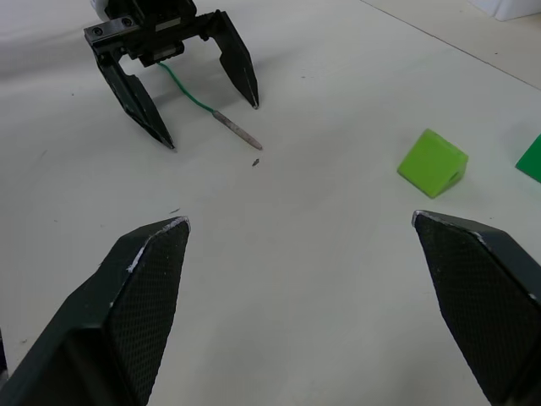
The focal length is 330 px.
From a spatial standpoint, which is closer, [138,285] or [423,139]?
[138,285]

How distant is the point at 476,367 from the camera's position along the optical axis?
7.3 cm

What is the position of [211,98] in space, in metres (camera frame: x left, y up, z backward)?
(0.050, 0.087, -0.281)

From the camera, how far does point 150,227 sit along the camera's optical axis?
0.280 ft

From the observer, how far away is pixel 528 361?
0.061 m

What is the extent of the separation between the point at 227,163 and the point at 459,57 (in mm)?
268

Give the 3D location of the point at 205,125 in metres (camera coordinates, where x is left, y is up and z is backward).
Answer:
(0.051, 0.059, -0.261)

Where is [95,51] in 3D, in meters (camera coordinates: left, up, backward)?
(0.113, 0.097, -0.213)

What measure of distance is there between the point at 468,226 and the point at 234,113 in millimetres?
219

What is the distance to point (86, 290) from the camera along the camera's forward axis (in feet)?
0.200

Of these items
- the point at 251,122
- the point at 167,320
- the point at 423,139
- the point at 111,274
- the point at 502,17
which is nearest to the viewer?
the point at 111,274

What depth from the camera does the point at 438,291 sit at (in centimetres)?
9.2

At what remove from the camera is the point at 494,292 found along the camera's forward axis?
0.067m

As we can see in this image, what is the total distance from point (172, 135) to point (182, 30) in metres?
0.077

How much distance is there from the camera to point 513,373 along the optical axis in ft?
0.205

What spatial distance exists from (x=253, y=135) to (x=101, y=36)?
0.118 meters

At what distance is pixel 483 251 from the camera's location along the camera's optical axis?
6.8 cm

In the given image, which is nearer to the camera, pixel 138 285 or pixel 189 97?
pixel 138 285

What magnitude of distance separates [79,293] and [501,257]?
0.081m

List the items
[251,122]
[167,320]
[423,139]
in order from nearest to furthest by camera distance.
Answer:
[167,320] → [423,139] → [251,122]

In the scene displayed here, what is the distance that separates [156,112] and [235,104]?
0.222 ft

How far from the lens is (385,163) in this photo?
0.237 m
